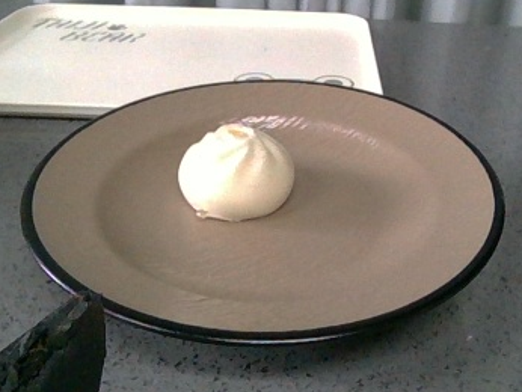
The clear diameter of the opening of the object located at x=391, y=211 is 20.4 centimetres.
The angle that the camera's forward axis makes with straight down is 58°.
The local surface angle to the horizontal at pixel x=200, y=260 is 2°.
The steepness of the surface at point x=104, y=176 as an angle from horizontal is 31°.
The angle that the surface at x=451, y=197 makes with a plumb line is 62°.
